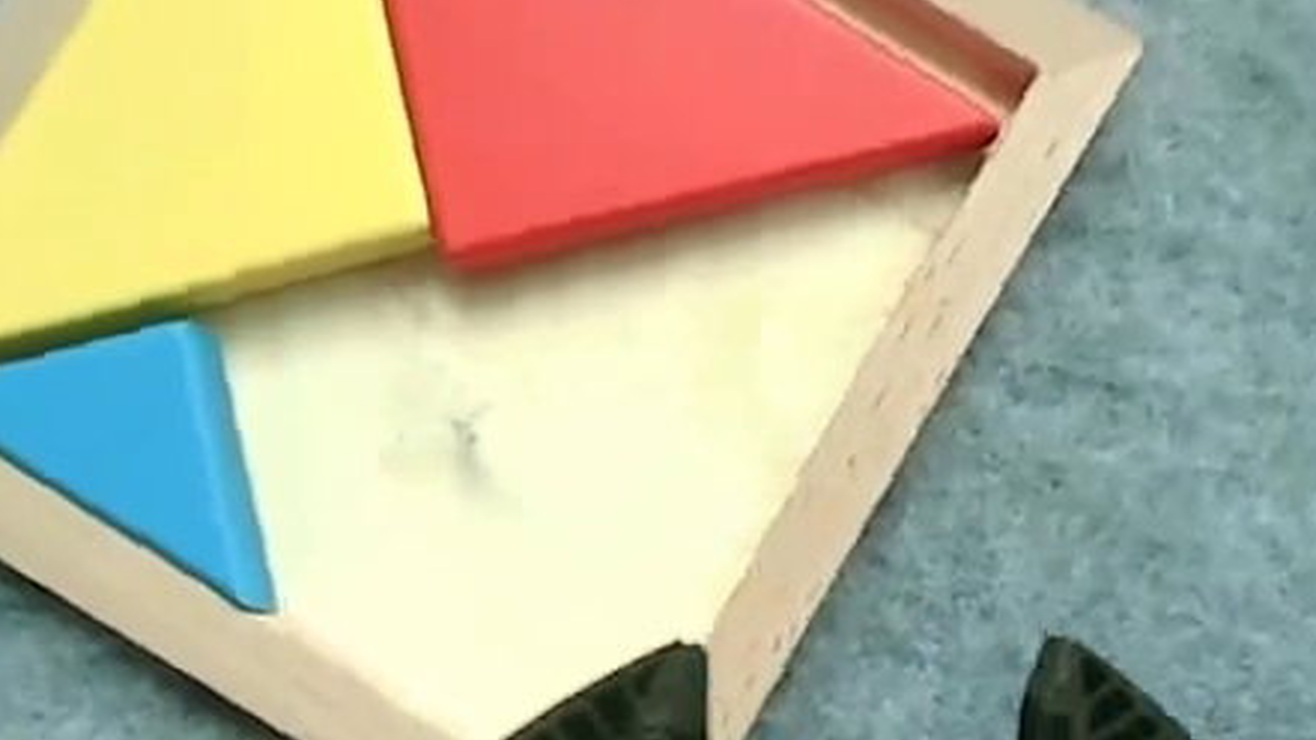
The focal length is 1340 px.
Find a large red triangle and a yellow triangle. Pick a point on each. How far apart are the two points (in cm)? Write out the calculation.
Large red triangle: at (613, 79), depth ~ 15.7 cm
Yellow triangle: at (207, 147), depth ~ 15.6 cm
Offset in the image plane ~ 4.7 cm
Depth offset = 15.7 - 15.6 = 0.1 cm
Total distance = sqrt(offset in the image plane**2 + depth offset**2) = sqrt(4.7**2 + 0.1**2) = 4.7 cm
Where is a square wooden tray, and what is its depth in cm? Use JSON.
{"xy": [696, 407], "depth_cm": 16.3}
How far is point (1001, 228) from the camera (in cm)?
15.9
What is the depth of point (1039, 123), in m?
0.159
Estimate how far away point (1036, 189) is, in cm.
15.9
